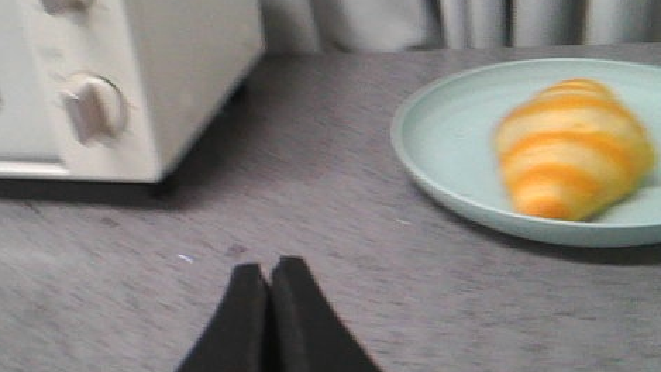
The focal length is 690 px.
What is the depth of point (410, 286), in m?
0.336
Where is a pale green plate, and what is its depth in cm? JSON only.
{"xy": [443, 128], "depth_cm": 45.9}
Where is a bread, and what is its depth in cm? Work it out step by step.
Pixel: (574, 150)
Endpoints: (504, 184), (636, 118)
Size in pixels = sqrt((636 - 504)^2 + (184 - 118)^2) = 148 px
Real size: about 7.4 cm
Distance = focal length * real size / size in pixels = 690 * 7.4 / 148 = 34.5 cm
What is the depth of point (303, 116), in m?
0.519
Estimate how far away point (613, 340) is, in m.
0.291
